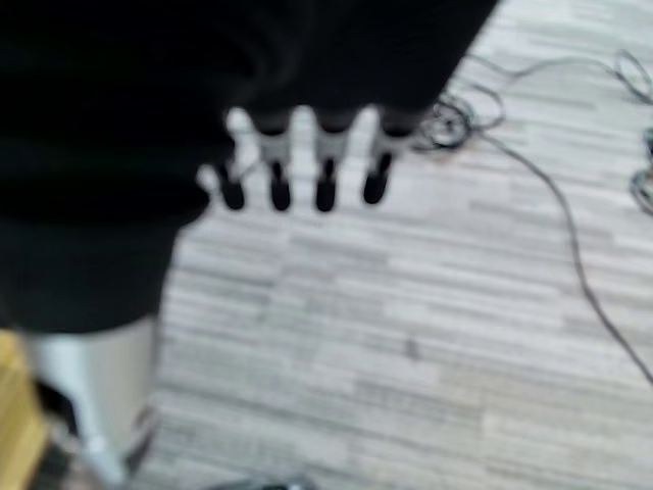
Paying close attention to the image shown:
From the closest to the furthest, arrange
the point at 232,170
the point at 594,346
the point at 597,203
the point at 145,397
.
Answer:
the point at 145,397 < the point at 232,170 < the point at 594,346 < the point at 597,203

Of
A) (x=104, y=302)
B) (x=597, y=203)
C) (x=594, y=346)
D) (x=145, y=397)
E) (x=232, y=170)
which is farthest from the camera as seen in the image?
(x=597, y=203)

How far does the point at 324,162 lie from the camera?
0.15 metres

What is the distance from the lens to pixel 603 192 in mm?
749

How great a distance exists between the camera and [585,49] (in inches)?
41.56

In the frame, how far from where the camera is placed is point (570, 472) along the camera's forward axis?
482 millimetres

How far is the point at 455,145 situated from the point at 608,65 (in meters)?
0.69

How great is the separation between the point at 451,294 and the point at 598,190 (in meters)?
0.48

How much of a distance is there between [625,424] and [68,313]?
760mm

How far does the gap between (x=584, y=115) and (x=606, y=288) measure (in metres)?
0.55

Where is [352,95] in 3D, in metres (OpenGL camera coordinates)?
(0.011, 0.044, -0.086)

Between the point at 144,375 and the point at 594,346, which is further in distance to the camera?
the point at 594,346

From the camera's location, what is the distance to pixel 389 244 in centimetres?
68.4

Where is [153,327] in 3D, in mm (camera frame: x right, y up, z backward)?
(-38, -16, -77)

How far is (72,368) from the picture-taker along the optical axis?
7.0 centimetres

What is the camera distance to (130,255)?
0.06 meters

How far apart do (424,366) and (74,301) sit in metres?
0.58

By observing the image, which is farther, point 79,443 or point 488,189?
point 488,189

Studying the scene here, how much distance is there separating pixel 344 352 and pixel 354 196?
0.36 metres

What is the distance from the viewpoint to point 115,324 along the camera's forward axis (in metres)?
0.07

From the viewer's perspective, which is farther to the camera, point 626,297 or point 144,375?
point 626,297

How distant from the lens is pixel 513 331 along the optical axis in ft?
1.93

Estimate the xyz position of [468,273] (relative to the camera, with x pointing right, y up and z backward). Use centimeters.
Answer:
(31.4, -2.7, -64.9)
